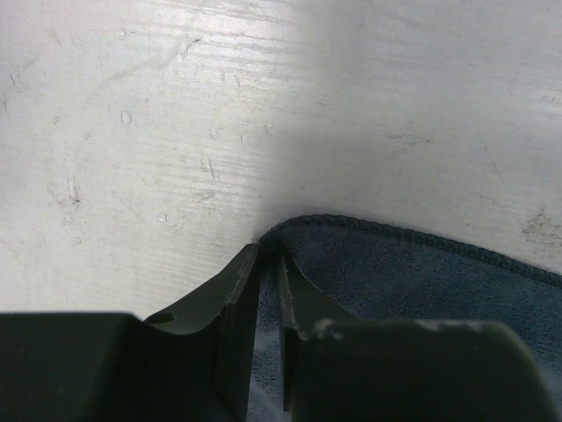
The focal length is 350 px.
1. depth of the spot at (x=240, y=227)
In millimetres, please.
148
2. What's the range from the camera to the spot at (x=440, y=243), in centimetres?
13.8
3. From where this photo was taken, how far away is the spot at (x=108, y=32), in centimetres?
12.0
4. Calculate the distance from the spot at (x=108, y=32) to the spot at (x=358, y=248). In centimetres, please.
12.4
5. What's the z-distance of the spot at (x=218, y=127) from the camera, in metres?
0.131
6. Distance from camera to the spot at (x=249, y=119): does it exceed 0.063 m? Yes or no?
yes
